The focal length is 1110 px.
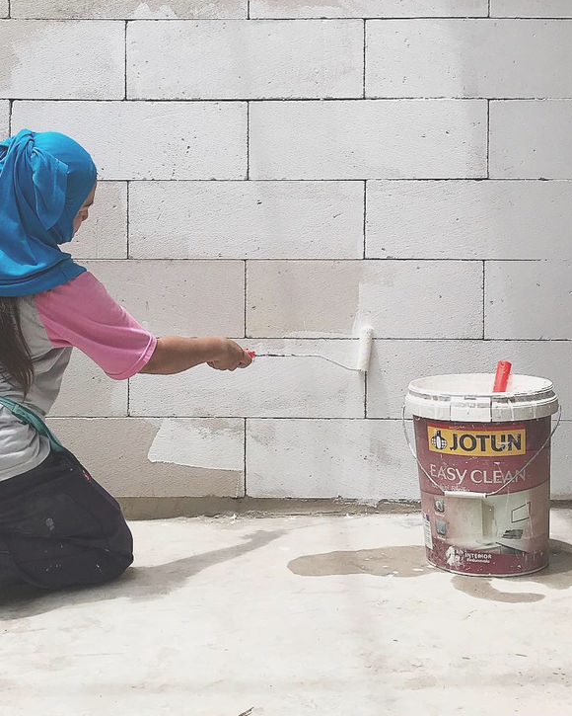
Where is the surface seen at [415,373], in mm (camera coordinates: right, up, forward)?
(405, -47, 3526)

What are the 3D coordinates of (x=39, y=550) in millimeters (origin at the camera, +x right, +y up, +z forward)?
(-616, -480, 2778)

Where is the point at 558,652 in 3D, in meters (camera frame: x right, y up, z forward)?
(0.58, -0.63, 2.49)

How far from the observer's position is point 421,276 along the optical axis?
11.5 ft

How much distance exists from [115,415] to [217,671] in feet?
4.18

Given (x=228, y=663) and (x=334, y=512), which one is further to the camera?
(x=334, y=512)

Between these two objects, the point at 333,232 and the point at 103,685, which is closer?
the point at 103,685

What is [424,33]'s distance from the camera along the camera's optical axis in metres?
3.40

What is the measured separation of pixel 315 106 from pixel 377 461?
113cm

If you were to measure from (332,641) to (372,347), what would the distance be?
3.90 feet

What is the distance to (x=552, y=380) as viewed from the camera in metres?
3.57

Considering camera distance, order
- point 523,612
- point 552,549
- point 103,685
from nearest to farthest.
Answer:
point 103,685 → point 523,612 → point 552,549

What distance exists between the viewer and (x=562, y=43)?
3.42 meters

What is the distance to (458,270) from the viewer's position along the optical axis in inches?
138

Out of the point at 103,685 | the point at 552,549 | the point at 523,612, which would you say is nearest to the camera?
the point at 103,685

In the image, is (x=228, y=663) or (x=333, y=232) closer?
(x=228, y=663)

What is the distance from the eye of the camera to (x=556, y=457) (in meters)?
3.57

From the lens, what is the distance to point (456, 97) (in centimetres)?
343

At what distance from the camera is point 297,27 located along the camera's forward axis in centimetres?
338

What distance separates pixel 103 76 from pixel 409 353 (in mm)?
1291

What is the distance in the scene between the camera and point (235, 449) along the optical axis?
352 centimetres

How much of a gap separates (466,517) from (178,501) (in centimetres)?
99

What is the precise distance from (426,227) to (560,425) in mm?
750
